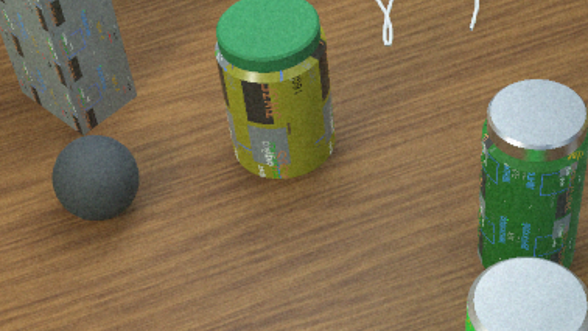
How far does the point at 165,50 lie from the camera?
1.041 metres

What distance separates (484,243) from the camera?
2.677 feet

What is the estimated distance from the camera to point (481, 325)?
67.6cm

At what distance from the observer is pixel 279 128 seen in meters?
0.872

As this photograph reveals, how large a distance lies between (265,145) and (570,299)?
0.292 meters

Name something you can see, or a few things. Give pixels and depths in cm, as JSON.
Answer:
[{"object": "ball", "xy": [95, 177], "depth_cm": 86.1}, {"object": "jar", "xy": [532, 173], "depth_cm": 73.3}, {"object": "box", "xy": [53, 14], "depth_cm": 88.8}]

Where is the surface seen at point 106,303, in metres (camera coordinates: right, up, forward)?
(-0.139, -0.103, 0.852)

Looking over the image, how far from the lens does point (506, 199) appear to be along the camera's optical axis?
0.761m

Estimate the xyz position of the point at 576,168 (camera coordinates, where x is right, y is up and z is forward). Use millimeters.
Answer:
(181, -2, 741)

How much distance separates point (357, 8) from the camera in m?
1.055

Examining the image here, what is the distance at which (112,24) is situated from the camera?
3.084 feet

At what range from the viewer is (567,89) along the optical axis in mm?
752
